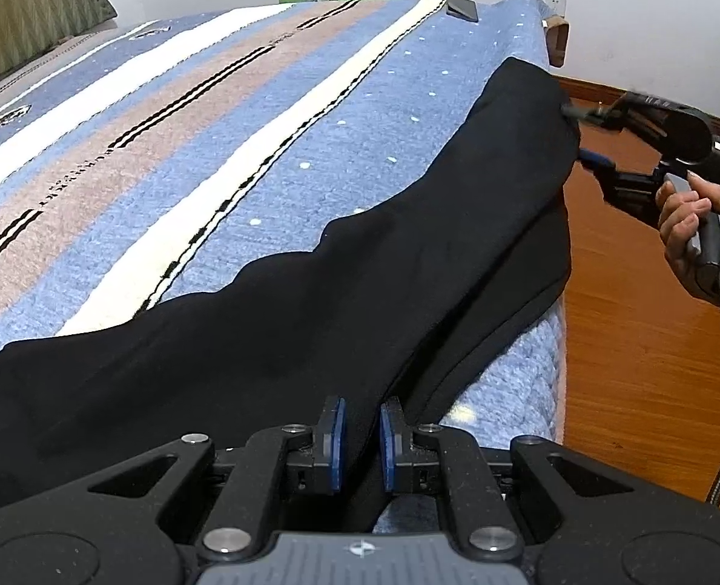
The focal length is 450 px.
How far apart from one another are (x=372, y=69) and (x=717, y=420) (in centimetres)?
93.1

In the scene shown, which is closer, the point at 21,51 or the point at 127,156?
the point at 127,156

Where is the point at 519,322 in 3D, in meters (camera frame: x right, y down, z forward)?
(0.064, 0.012, 0.176)

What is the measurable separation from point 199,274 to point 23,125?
76.7 cm

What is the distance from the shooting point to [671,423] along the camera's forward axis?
2.341ft

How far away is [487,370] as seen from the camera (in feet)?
0.534

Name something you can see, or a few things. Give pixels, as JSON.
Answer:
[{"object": "long black fabric pants", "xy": [318, 313]}]

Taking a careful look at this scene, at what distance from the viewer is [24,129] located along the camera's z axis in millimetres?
671

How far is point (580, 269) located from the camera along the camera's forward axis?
3.376 feet

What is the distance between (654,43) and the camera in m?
1.401

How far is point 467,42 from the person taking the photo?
72.1 cm

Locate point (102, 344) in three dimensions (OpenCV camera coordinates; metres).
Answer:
(-0.146, 0.029, 0.227)

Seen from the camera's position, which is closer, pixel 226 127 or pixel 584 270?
pixel 226 127

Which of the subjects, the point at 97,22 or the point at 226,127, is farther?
the point at 97,22

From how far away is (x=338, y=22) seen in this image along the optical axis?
0.879m

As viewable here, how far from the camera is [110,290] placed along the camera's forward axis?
30.3cm

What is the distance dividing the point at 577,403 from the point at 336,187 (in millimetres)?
665

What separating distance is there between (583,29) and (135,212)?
1877mm
